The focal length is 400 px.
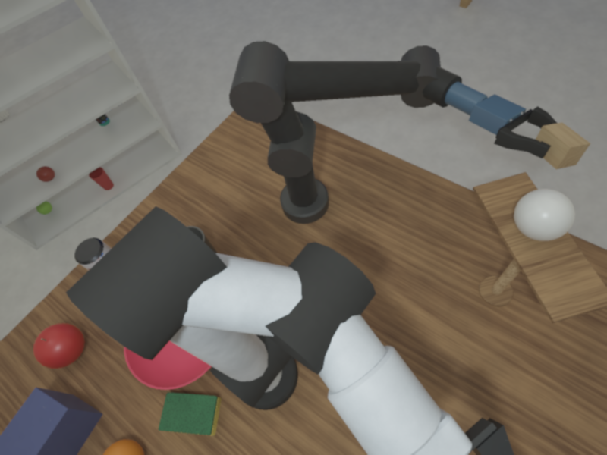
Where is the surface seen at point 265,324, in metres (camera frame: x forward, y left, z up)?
(0.325, 0.032, -0.080)

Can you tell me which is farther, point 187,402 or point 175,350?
point 175,350

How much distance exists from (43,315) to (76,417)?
0.264m

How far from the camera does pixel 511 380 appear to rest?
0.627m

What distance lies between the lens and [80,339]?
71.2 cm

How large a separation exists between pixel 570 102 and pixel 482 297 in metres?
1.482

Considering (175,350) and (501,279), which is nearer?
(501,279)

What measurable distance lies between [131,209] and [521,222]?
1.599 meters

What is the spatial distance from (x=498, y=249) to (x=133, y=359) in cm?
68.5

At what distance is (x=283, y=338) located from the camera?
31.8 cm

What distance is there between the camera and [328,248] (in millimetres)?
353

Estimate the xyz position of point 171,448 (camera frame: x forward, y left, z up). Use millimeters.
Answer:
(639, 213, -358)

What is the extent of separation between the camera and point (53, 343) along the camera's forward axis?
26.78 inches

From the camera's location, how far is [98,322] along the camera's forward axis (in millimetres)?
265

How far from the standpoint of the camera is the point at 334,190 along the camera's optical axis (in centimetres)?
84.9

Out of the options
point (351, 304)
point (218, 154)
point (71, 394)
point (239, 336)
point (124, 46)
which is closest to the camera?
point (351, 304)

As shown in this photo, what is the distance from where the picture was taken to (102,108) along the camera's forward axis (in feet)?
4.863
